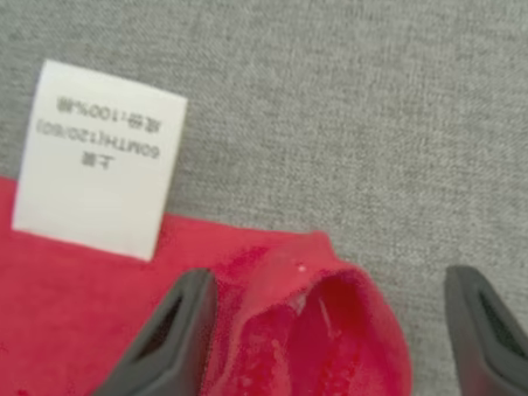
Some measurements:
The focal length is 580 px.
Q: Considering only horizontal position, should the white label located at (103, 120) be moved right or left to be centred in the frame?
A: right
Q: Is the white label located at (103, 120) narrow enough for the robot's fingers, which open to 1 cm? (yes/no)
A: no
